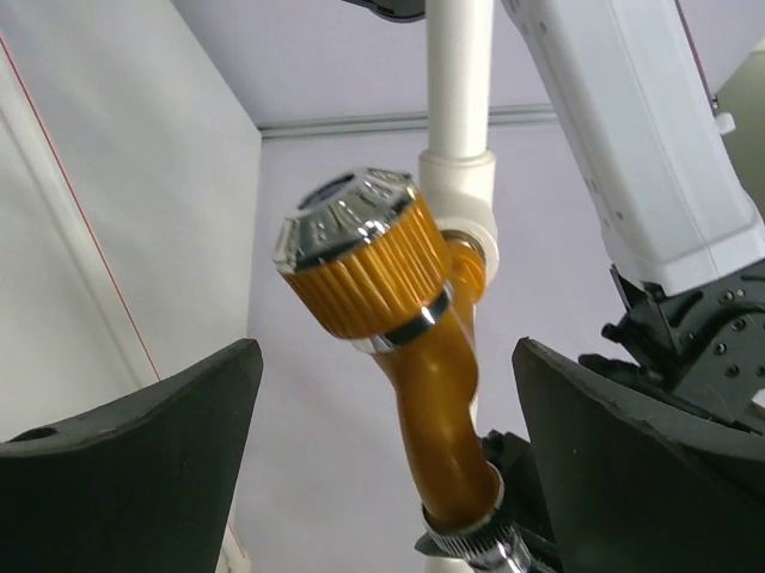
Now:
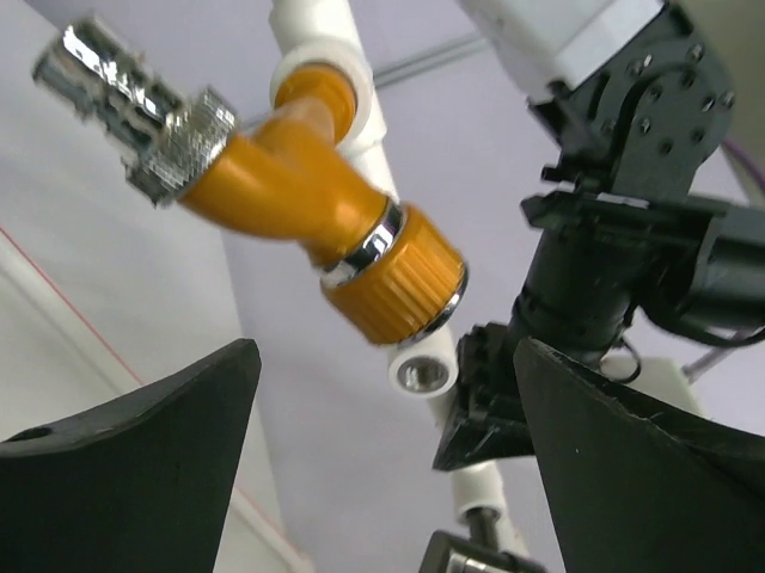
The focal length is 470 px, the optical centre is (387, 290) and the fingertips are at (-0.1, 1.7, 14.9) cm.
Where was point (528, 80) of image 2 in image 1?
[622, 260]
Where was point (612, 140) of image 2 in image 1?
[686, 348]
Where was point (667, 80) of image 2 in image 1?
[752, 319]
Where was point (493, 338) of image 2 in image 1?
[508, 452]
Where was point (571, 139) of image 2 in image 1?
[642, 313]
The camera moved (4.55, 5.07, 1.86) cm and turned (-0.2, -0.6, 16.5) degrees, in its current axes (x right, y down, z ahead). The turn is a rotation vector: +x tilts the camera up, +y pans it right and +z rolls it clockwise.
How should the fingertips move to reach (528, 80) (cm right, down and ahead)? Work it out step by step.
In image 1: (622, 260)
Lens distortion: small
Corrected for the turn = (622, 260) rotated by (0.2, 0.6, -16.5) degrees = (610, 192)
Shift in y = 192 - 80 = 112 px
Pixels from centre = 192 - 290 = -98 px
Depth = (focal length · move down - pixels from centre · move ahead) / shift = (470 · 5.07 - (-98) · 1.86) / 112 = (2382.9 - (-182.28)) / 112 = 2565.18 / 112 = 22.9 cm
Right of the camera = (x - centre x) · depth / focal length = (528 - 387) · 22.9 / 470 = 6.9 cm
Down from the camera = (y - centre y) · depth / focal length = (80 - 290) · 22.9 / 470 = -10.2 cm
Offset = (right, down, depth) - fingertips = (6.9, -10.2, 22.9) - (-0.1, 1.7, 14.9) = (7.0, -11.9, 8.0) cm
Would closing now pinch that exact spot? no
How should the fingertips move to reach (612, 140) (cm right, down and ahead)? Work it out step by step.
In image 1: (686, 348)
Lens distortion: small
Corrected for the turn = (686, 348) rotated by (0.2, 0.6, -16.5) degrees = (697, 258)
Shift in y = 258 - 140 = 118 px
Pixels from centre = 258 - 290 = -32 px
Depth = (focal length · move down - pixels from centre · move ahead) / shift = (470 · 5.07 - (-32) · 1.86) / 118 = (2382.9 - (-59.52)) / 118 = 2442.42 / 118 = 20.7 cm
Right of the camera = (x - centre x) · depth / focal length = (612 - 387) · 20.7 / 470 = 9.9 cm
Down from the camera = (y - centre y) · depth / focal length = (140 - 290) · 20.7 / 470 = -6.6 cm
Offset = (right, down, depth) - fingertips = (9.9, -6.6, 20.7) - (-0.1, 1.7, 14.9) = (10.0, -8.3, 5.8) cm
Would closing now pinch that exact spot? no
